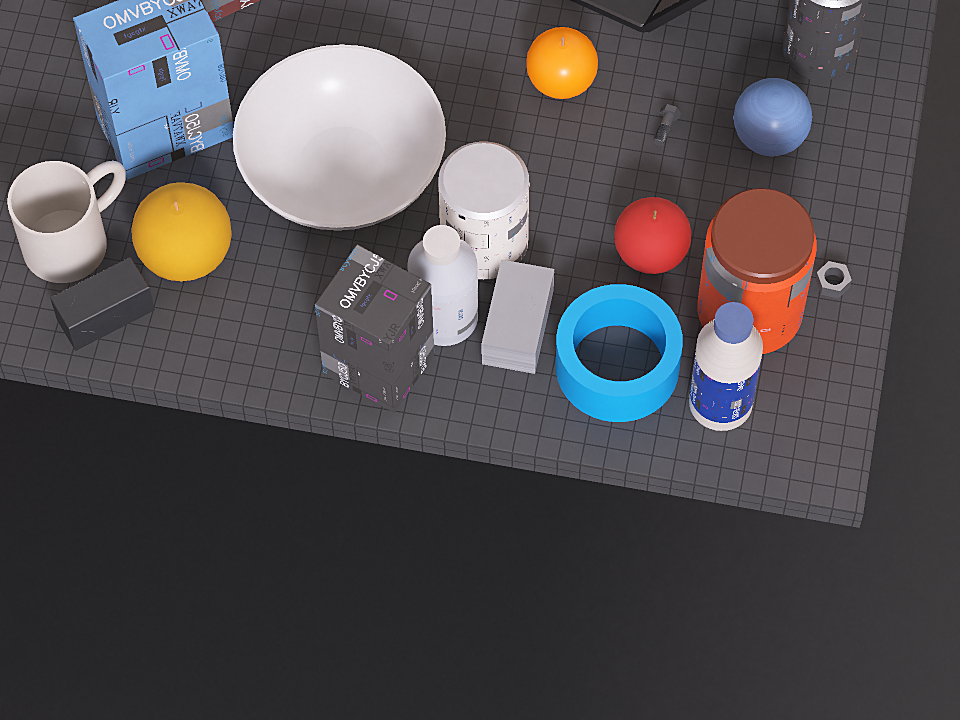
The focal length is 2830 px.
the surface at x=314, y=329 depth (from camera) (m): 2.4
distant one of the box located at x=102, y=303, the surface at x=880, y=462: surface at x=880, y=462
range to the surface at x=593, y=289 (m): 2.3
the bolt located at x=666, y=123 depth from viewpoint (m): 2.4
estimated depth of the surface at x=549, y=85 (m): 2.4
depth at the surface at x=105, y=238 (m): 2.4
estimated depth of the surface at x=286, y=430 (m): 3.3
